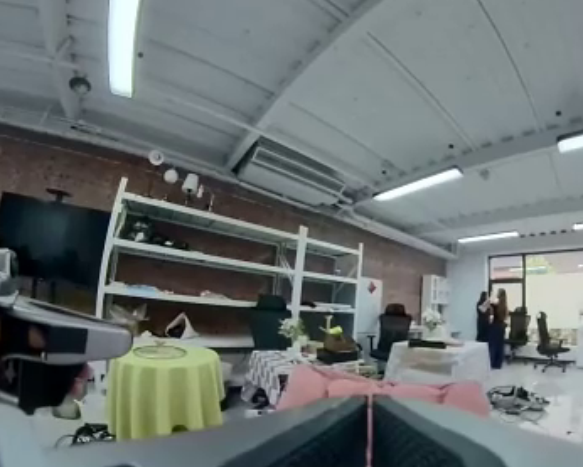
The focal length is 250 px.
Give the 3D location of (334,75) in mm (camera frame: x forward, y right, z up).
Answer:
(1999, 287, 1330)

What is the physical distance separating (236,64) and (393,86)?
1313mm

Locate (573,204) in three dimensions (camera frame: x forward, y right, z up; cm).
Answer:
(238.2, 416.5, 63.6)

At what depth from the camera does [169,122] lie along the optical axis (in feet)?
9.434

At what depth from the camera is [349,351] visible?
1.666 metres

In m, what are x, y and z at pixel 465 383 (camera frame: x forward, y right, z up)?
(0.570, 0.511, -0.461)

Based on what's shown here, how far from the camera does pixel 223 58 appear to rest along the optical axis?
201.0 cm

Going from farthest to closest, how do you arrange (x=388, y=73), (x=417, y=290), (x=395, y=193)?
(x=417, y=290) > (x=395, y=193) > (x=388, y=73)

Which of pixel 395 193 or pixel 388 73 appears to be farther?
pixel 395 193

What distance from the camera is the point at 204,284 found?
315.8 cm

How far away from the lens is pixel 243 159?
11.004ft

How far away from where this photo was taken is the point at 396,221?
16.530 ft

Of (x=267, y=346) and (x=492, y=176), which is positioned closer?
(x=267, y=346)

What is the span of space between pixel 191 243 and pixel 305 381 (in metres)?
2.756

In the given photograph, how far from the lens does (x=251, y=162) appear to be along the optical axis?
3032mm

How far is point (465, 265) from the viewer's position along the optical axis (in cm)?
490.7

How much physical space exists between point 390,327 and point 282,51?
351.5 centimetres

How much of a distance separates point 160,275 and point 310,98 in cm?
245.8

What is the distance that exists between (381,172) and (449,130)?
3.994 ft

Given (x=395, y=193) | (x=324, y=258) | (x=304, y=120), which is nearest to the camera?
(x=304, y=120)

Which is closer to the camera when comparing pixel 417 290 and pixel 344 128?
pixel 344 128

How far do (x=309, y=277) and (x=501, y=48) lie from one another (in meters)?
3.109

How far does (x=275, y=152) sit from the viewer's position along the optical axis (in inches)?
116.32
